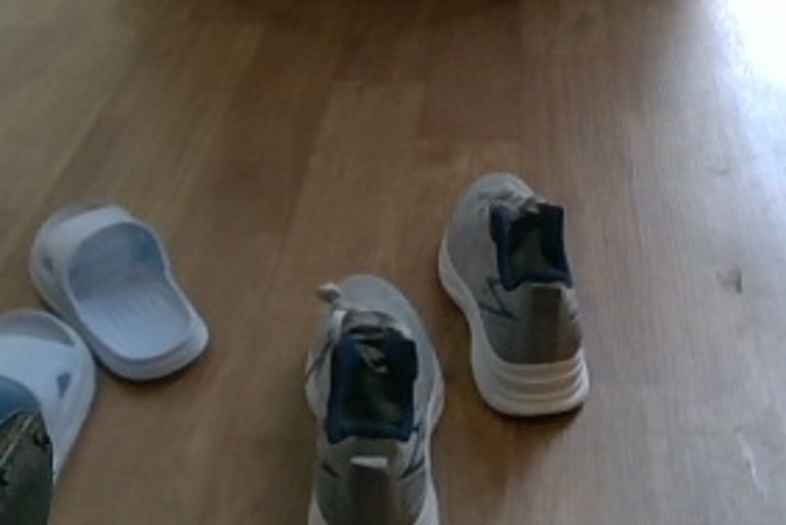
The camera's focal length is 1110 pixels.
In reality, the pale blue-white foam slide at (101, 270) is 9cm wide.
